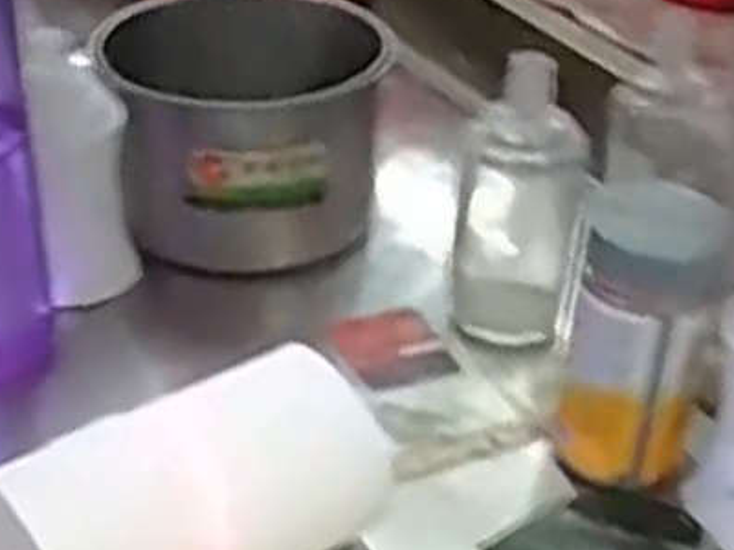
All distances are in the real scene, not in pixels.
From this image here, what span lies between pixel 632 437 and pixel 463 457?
0.067 m

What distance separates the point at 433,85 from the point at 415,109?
1.9 cm

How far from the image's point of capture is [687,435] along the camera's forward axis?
562 mm

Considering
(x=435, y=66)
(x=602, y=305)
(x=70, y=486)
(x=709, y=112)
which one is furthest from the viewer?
(x=435, y=66)

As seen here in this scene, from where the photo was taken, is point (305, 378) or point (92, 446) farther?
point (305, 378)

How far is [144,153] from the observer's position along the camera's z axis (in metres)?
0.667

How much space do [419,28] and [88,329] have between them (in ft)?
1.150

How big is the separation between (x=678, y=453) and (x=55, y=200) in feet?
0.950

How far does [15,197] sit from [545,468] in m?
0.238

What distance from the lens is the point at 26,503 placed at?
46.3 cm

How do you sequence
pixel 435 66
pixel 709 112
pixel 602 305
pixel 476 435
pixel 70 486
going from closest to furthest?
pixel 70 486
pixel 602 305
pixel 476 435
pixel 709 112
pixel 435 66

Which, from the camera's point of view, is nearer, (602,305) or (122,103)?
(602,305)

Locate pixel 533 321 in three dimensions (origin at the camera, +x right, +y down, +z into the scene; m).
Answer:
(0.073, 0.021, 0.646)

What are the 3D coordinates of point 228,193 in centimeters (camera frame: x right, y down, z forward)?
(-6.3, -3.7, 65.8)

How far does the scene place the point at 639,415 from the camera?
0.537 m

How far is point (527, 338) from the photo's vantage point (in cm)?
64.5

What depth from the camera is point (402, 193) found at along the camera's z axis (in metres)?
0.966

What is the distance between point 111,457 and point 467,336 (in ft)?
0.684

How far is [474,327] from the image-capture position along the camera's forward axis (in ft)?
2.105

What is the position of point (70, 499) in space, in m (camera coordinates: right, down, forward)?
(-0.097, 0.074, 0.473)

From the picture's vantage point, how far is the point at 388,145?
36.50 inches

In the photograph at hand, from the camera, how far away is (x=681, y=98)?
645 mm

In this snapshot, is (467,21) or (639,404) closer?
(639,404)
